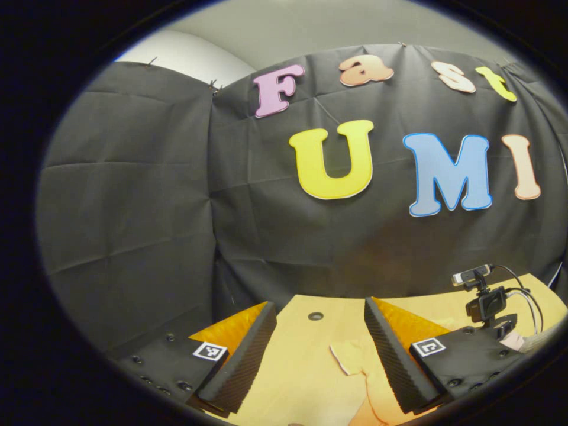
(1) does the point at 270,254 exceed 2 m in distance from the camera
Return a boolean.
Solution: False
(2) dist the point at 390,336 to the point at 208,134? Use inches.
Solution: 49.6 in.
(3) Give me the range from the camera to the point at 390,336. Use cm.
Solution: 6.9 cm.
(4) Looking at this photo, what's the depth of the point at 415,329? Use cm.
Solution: 6.9 cm.
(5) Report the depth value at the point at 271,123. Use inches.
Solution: 31.6 in.
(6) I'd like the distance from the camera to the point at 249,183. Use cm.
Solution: 87.7 cm.
